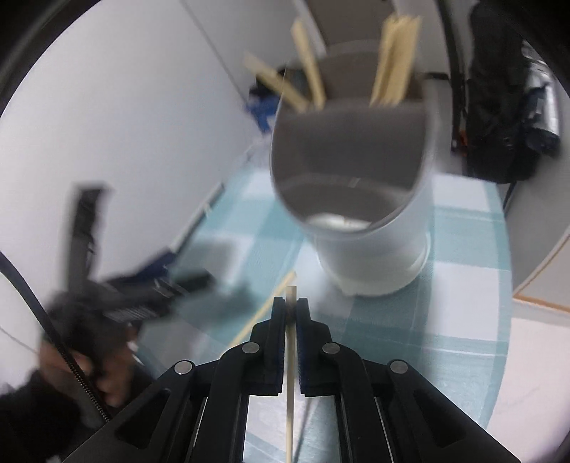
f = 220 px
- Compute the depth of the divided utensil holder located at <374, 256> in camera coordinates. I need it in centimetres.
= 13.6
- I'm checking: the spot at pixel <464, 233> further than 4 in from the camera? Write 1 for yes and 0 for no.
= 1
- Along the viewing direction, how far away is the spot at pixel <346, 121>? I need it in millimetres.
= 124
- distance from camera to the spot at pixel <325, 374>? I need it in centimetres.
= 7.0
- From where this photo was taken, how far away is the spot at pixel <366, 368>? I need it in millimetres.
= 70
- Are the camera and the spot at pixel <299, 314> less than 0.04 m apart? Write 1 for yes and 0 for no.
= 0
